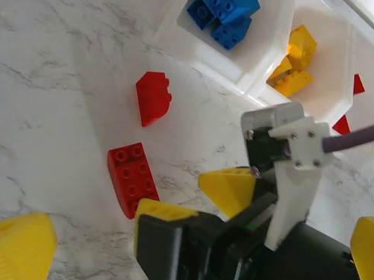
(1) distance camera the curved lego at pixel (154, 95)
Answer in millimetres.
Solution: approx. 284 millimetres
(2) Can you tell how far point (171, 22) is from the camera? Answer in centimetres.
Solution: approx. 29.4 centimetres
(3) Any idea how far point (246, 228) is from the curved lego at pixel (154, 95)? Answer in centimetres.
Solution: approx. 16.3 centimetres
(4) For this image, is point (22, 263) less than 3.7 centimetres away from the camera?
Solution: no
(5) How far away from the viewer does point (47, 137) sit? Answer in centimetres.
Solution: approx. 25.9 centimetres
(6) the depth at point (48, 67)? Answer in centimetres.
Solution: approx. 27.3 centimetres
